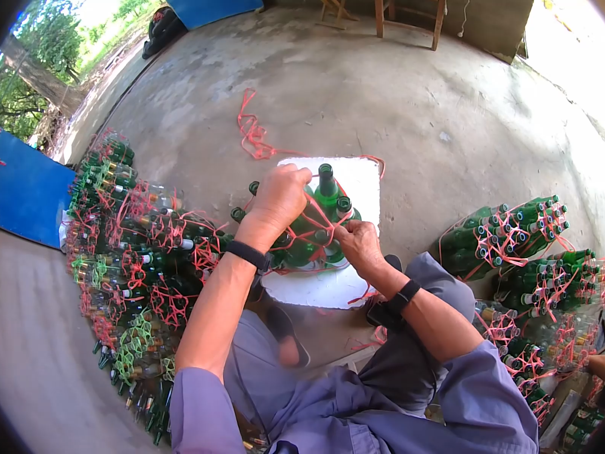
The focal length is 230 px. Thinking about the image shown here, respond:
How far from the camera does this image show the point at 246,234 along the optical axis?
336mm

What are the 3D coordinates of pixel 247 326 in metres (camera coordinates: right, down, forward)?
(-0.126, 0.228, 0.491)

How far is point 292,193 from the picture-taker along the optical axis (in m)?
0.350

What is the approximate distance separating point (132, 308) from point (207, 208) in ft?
2.067

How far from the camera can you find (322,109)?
1.050m

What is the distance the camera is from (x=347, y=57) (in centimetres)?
113.1

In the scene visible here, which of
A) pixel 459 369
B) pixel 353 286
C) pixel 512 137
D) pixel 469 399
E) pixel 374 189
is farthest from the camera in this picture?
pixel 512 137

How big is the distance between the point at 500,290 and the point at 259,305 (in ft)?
2.949

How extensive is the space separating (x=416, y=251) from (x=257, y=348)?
63.5cm

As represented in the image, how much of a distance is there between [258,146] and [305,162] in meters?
0.448

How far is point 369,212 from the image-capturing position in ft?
2.139

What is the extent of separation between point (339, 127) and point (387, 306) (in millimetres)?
886

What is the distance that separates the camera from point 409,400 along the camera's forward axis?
1.097 feet

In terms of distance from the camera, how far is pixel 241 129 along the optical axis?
112.8 cm

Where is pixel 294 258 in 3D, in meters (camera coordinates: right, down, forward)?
(-0.018, 0.071, 0.513)

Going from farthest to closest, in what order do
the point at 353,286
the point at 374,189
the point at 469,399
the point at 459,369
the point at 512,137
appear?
1. the point at 512,137
2. the point at 374,189
3. the point at 353,286
4. the point at 459,369
5. the point at 469,399

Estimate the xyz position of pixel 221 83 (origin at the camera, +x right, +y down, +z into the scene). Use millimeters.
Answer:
(-564, -986, 1321)

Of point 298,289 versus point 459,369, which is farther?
point 298,289

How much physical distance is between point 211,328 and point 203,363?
0.164 feet

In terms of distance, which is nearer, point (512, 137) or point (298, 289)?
point (298, 289)

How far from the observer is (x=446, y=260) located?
718 millimetres

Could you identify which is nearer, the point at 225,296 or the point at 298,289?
the point at 225,296

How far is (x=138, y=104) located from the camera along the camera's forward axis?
1.614 metres
